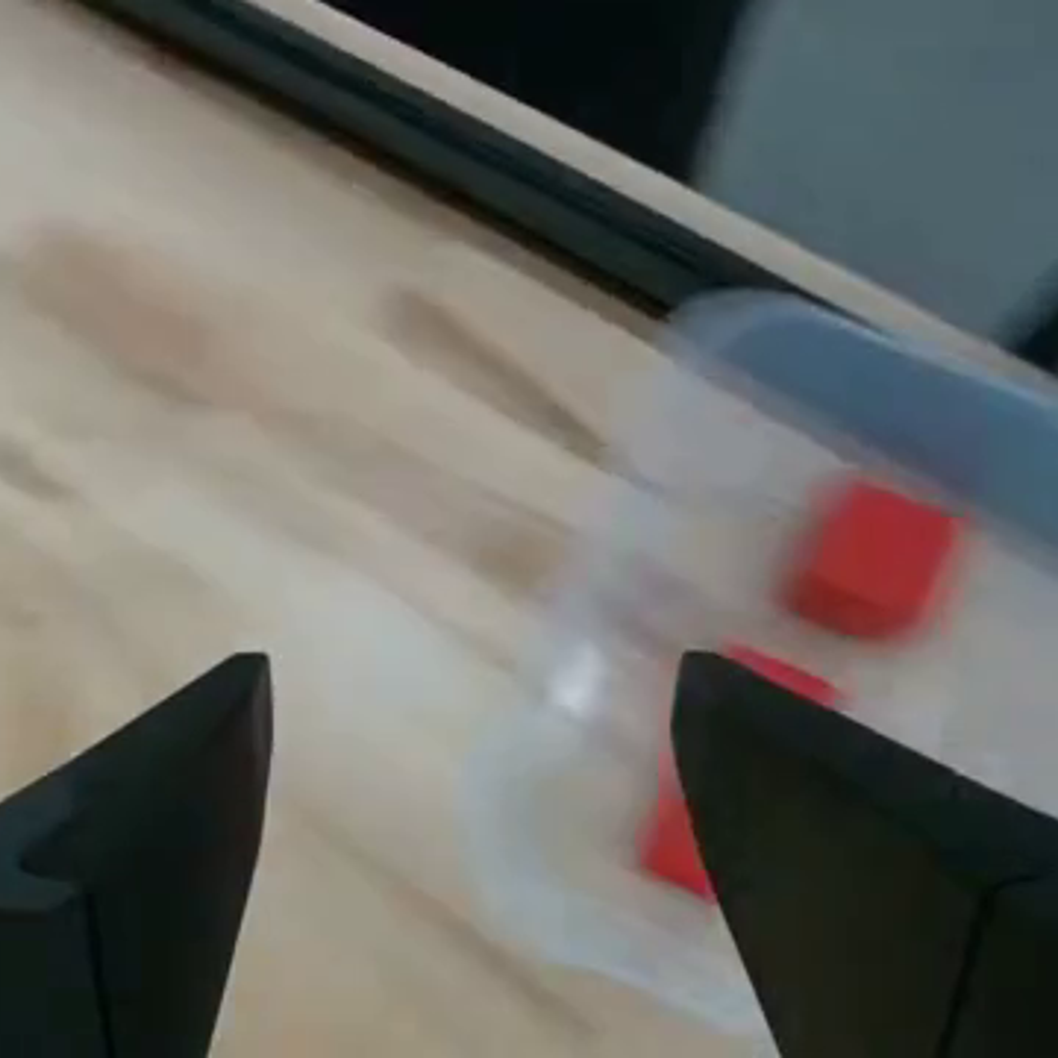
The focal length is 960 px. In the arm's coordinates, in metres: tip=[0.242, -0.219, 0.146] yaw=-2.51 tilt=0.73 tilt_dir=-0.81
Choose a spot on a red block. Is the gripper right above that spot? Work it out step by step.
Red block: at (868, 574)
Spot straight below the gripper: (498, 810)
Gap right in the image: about 0.093 m
Gap up in the image: about 0.053 m
Image right, in the arm's axes = (cos(yaw), sin(yaw)) = (cos(-2.51), sin(-2.51)) = (-0.807, -0.590)
Image up, in the arm's axes = (-sin(yaw), cos(yaw)) = (0.590, -0.807)
Move = gap right * image right + gap up * image up = 0.093 * (-0.807, -0.590) + 0.053 * (0.590, -0.807) = (-0.044, -0.098) m
Target = tip + move = (0.242, -0.219) + (-0.044, -0.098) = (0.198, -0.317) m
Length of the move = sqrt((-0.044)^2 + (-0.098)^2) = 0.107 m
Lined up (within 0.02 m)? 0.107 >= 0.02, so no
